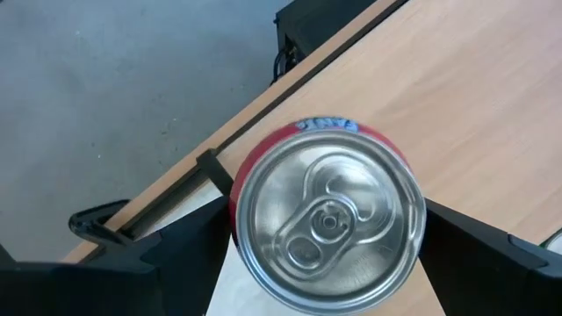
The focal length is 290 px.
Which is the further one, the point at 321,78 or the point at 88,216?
the point at 88,216

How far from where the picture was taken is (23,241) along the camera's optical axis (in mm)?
1170

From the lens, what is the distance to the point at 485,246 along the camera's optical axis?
6.5 cm

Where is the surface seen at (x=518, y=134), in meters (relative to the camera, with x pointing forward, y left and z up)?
(0.202, -0.168, 0.019)

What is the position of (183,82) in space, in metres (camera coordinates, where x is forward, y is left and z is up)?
(1.172, 0.416, 0.323)

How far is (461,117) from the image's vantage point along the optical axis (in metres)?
0.20

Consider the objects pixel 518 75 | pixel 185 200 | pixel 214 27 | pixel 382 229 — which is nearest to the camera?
pixel 382 229

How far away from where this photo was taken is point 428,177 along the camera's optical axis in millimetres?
202

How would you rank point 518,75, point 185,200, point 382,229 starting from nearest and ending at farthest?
1. point 382,229
2. point 518,75
3. point 185,200

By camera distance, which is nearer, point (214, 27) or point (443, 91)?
point (443, 91)

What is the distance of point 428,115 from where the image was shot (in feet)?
0.66

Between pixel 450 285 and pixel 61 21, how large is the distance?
1.58m

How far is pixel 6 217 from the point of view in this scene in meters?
1.17

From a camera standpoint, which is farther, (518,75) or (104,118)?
(104,118)

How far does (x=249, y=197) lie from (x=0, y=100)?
1.62 m

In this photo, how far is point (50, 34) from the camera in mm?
1167

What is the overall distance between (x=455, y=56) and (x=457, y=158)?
0.07m

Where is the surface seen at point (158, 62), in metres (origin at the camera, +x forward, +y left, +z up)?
(1.170, 0.518, 0.407)

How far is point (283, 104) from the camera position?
0.670 ft

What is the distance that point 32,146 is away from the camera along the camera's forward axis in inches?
46.12

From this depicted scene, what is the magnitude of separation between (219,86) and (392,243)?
1181 mm

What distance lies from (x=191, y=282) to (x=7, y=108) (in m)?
1.59

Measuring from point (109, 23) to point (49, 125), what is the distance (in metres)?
0.49
